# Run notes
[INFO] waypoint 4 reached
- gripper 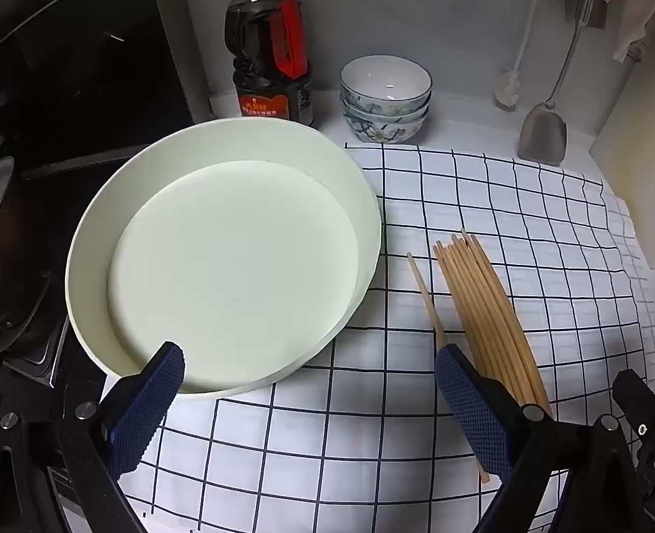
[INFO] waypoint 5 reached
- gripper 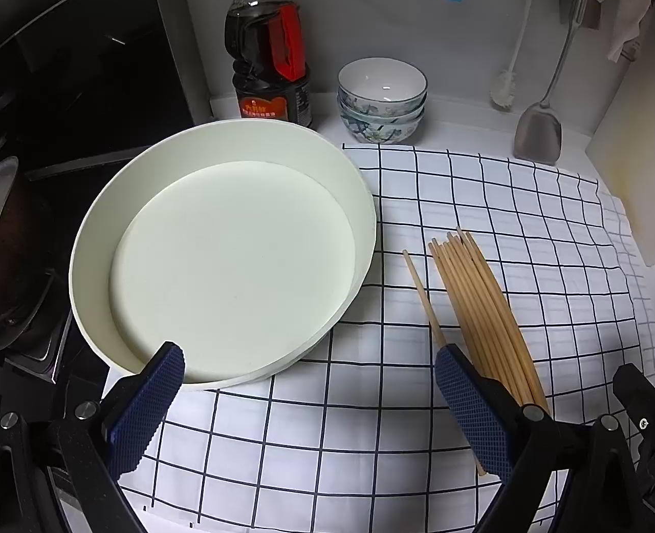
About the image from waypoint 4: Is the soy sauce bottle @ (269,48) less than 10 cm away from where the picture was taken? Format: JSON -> {"estimate": false}
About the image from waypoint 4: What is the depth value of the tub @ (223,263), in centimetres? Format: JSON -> {"estimate_cm": 28.4}
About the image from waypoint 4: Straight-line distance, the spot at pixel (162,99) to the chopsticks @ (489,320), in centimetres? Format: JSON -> {"estimate_cm": 47.9}
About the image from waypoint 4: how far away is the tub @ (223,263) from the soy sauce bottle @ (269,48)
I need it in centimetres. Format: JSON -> {"estimate_cm": 23.9}
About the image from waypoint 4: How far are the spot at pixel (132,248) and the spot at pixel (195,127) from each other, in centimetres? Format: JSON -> {"estimate_cm": 15.1}
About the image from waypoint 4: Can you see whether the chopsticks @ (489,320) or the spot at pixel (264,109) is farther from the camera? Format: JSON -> {"estimate": "spot at pixel (264,109)"}
